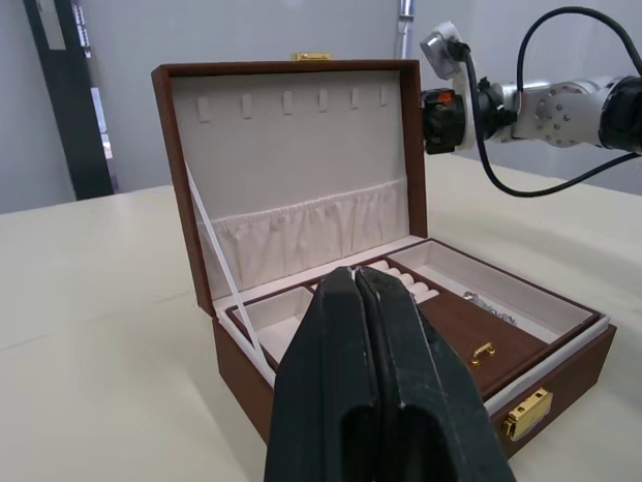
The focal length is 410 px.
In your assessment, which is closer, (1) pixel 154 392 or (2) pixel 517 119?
(1) pixel 154 392

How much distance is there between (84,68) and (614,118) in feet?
2.624

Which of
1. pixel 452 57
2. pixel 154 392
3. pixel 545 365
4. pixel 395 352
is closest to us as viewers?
pixel 395 352

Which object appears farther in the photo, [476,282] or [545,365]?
[476,282]

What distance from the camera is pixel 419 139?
1.288ft

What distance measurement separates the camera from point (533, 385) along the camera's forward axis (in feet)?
0.804

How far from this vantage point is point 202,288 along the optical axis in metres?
0.308

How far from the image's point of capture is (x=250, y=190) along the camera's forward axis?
323 mm

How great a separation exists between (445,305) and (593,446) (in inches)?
5.05

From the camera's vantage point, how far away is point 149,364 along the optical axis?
33.6 centimetres

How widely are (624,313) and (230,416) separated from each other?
37.6 cm

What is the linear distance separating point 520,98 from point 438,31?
104 millimetres

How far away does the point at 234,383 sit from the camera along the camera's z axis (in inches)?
11.58

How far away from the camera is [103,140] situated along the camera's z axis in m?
0.794

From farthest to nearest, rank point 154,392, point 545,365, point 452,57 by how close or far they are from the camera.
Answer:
point 452,57
point 154,392
point 545,365

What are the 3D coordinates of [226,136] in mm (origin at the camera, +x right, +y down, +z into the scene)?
(-70, -78, 302)

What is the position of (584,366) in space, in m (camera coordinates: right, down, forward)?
(0.180, 0.086, 0.278)

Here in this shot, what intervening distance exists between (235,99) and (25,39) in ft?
2.019

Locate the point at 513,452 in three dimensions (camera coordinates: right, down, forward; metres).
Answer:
(0.121, 0.133, 0.256)

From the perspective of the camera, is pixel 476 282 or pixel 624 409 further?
pixel 476 282

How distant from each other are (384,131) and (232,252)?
0.599ft

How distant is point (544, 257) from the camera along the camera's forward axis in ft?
1.622

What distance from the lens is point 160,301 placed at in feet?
1.373
